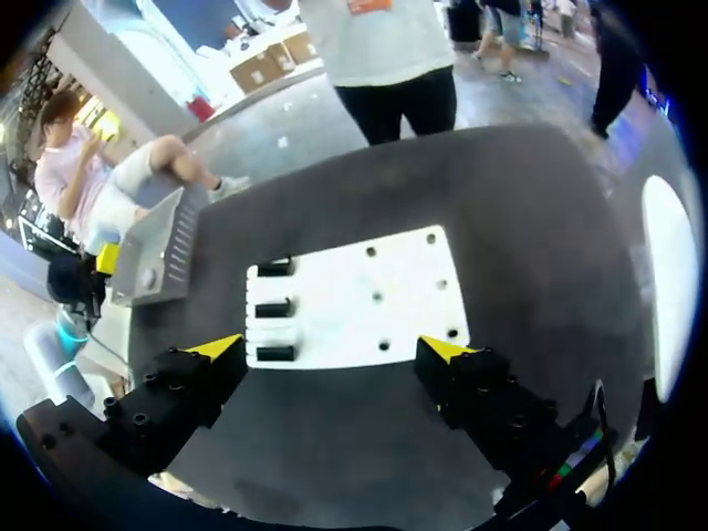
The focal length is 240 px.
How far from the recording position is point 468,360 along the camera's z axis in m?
0.08

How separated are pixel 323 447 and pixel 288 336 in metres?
0.16

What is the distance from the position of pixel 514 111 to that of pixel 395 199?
172.6cm

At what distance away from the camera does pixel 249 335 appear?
1.034ft

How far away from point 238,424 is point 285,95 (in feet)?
8.91

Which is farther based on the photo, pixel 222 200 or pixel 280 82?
pixel 280 82

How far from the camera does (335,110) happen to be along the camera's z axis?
5.361 feet

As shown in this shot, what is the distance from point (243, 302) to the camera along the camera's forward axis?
1.132 ft

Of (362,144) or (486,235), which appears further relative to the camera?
(362,144)

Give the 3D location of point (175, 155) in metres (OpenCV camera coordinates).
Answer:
(-0.784, -0.490, 0.831)

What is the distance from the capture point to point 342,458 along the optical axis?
0.22 meters

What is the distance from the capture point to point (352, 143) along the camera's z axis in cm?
142.4

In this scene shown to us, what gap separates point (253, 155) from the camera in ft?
5.68

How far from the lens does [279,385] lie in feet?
0.92

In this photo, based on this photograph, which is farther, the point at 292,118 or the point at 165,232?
the point at 292,118

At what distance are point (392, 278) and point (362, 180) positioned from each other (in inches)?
6.69

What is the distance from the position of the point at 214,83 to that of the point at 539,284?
3787 mm

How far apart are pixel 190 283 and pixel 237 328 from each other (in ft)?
0.55

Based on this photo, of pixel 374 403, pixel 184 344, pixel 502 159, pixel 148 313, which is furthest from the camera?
pixel 148 313

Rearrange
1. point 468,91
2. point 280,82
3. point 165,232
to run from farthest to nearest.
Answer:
point 280,82 > point 468,91 > point 165,232

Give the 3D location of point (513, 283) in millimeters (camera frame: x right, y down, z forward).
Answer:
(214, 31, 230)

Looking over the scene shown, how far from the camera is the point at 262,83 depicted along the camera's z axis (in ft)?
6.94

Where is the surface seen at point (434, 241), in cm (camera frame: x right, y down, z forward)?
(11.8, -2.1, 27.9)
